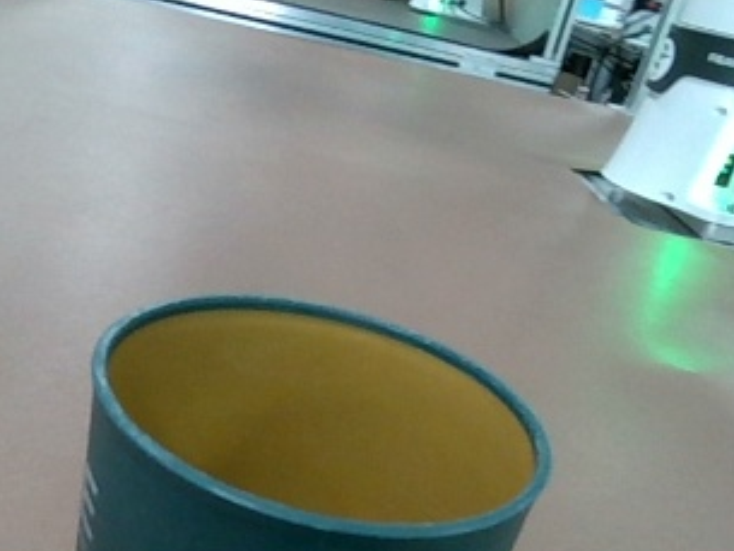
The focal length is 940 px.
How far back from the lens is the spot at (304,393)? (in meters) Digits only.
0.195

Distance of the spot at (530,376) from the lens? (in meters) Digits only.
0.438

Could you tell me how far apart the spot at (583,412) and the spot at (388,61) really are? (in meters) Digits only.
1.112

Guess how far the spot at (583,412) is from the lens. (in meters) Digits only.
0.414

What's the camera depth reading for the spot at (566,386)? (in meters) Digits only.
0.436

